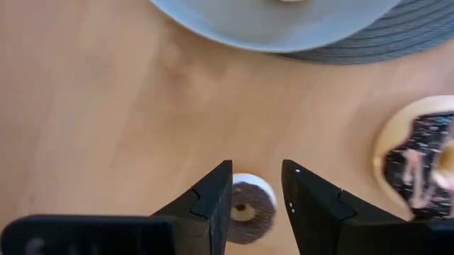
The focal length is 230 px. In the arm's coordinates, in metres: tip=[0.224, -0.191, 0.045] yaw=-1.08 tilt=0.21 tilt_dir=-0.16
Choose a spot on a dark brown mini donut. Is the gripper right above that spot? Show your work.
Dark brown mini donut: pixel (247, 210)
Spot straight below the gripper: (234, 144)
Offset right in the image ≈ 0.010 m
Offset up in the image ≈ -0.049 m
Image right, in the arm's axes = (cos(yaw), sin(yaw)) = (cos(-1.08), sin(-1.08)) = (0.471, -0.882)
Image up, in the arm's axes = (-sin(yaw), cos(yaw)) = (0.882, 0.471)
Move = offset right × image right + offset up × image up = 0.010 × (0.471, -0.882) + (-0.049) × (0.882, 0.471) = (-0.039, -0.032) m
Target = tip + move = (0.224, -0.191) + (-0.039, -0.032) = (0.185, -0.223) m
Length of the move = √((-0.039)² + (-0.032)²) = 0.050 m
Lined up (within 0.02 m)? 0.050 ≥ 0.02, so no
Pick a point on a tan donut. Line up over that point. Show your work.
Tan donut: pixel (420, 157)
Spot straight below the gripper: (234, 144)
Offset right in the image ≈ 0.110 m
Offset up in the image ≈ -0.003 m
Image right, in the arm's axes = (cos(yaw), sin(yaw)) = (cos(-1.08), sin(-1.08)) = (0.471, -0.882)
Image up, in the arm's axes = (-sin(yaw), cos(yaw)) = (0.882, 0.471)
Move = offset right × image right + offset up × image up = 0.110 × (0.471, -0.882) + (-0.003) × (0.882, 0.471) = (0.049, -0.098) m
Target = tip + move = (0.224, -0.191) + (0.049, -0.098) = (0.273, -0.289) m
Length of the move = √(0.049² + (-0.098)²) = 0.110 m
Lined up already (within 0.02 m)? 0.110 ≥ 0.02, so no
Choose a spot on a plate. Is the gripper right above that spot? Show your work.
Plate: pixel (284, 25)
Spot straight below the gripper: (234, 144)
Offset right in the image ≈ 0.028 m
Offset up in the image ≈ 0.075 m
Image right, in the arm's axes = (cos(yaw), sin(yaw)) = (cos(-1.08), sin(-1.08)) = (0.471, -0.882)
Image up, in the arm's axes = (-sin(yaw), cos(yaw)) = (0.882, 0.471)
Move = offset right × image right + offset up × image up = 0.028 × (0.471, -0.882) + 0.075 × (0.882, 0.471) = (0.079, 0.011) m
Target = tip + move = (0.224, -0.191) + (0.079, 0.011) = (0.303, -0.180) m
Length of the move = √(0.079² + 0.011²) = 0.080 m
Lined up (within 0.02 m)? 0.080 ≥ 0.02, so no
